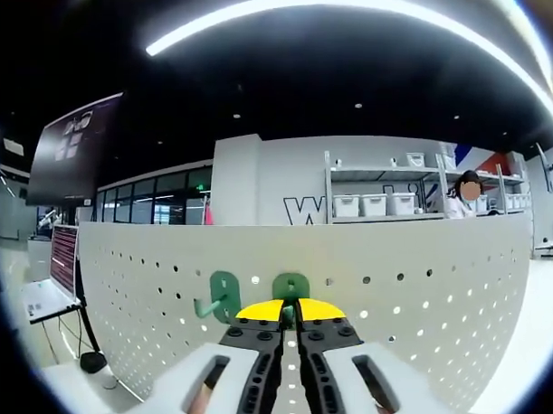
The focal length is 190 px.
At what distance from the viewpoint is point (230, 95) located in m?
2.030

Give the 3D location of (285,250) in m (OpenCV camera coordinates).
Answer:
(0.006, 0.029, 0.125)

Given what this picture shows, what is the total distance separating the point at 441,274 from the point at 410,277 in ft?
0.097

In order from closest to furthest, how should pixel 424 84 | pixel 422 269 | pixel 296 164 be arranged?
pixel 422 269
pixel 424 84
pixel 296 164

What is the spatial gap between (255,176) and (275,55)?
1.655 meters

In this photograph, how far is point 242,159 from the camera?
2.725 metres

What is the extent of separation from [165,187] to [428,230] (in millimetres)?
4409

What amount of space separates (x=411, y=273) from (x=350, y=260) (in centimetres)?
4.8

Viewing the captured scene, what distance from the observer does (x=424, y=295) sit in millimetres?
97

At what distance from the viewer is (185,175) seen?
3.568 metres

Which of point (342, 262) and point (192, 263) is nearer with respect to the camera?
point (342, 262)

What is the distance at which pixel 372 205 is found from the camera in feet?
6.224

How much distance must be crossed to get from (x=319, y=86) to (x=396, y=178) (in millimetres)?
1552

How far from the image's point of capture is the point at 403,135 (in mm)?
2445

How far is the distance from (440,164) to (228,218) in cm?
290.5

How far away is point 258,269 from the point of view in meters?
0.127

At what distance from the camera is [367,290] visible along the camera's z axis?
0.357 feet

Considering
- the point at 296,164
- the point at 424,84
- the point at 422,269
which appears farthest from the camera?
the point at 296,164

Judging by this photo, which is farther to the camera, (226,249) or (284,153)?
(284,153)

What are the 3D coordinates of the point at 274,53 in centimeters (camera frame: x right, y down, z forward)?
(-4.3, -151.4, 144.5)

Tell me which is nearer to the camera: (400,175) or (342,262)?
(342,262)

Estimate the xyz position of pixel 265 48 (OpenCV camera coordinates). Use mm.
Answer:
(-131, -1531, 1376)

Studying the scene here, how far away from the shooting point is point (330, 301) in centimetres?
11.3
